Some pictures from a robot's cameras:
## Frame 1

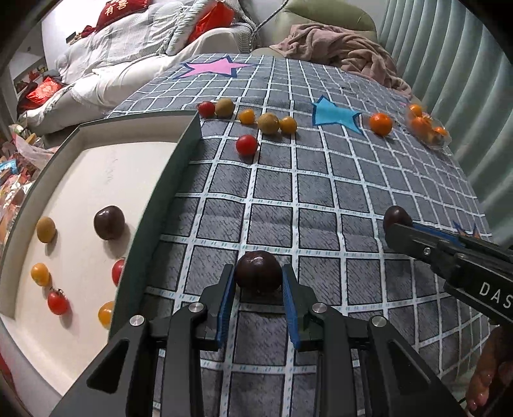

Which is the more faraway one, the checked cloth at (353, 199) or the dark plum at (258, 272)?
The checked cloth
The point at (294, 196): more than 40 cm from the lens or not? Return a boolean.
False
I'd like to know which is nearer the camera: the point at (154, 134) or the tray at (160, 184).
The tray at (160, 184)
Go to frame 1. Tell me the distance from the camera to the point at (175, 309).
About 11.6 cm
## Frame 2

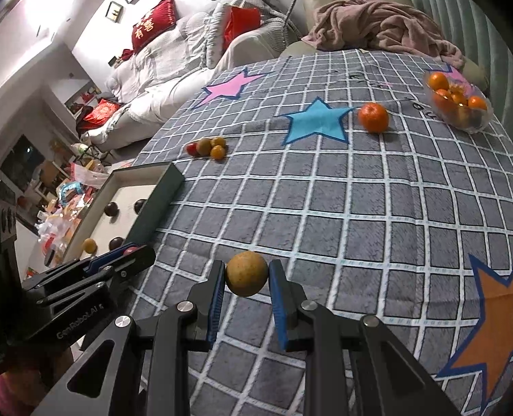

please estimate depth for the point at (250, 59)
About 80.1 cm
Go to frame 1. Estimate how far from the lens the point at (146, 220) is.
About 11.8 cm
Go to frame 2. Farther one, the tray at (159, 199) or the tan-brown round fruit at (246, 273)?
The tray
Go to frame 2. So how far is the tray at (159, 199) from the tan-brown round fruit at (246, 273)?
About 20.2 cm
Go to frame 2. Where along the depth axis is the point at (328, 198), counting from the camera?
About 19.2 cm
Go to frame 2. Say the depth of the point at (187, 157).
About 33.3 cm
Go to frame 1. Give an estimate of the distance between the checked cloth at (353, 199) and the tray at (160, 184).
About 17.2 cm
